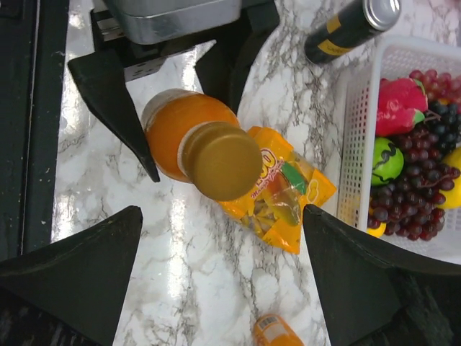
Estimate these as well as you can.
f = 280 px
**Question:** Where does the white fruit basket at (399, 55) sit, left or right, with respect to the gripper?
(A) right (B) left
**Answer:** (A)

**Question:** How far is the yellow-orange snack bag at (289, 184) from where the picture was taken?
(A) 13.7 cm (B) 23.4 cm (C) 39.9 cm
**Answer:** (C)

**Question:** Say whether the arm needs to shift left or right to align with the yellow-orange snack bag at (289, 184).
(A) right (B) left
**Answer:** (A)

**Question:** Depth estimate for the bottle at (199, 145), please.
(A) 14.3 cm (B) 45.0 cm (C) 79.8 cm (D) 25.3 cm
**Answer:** (A)

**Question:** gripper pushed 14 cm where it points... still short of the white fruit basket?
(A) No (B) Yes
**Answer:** (B)

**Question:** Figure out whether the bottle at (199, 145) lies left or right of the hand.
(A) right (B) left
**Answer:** (B)

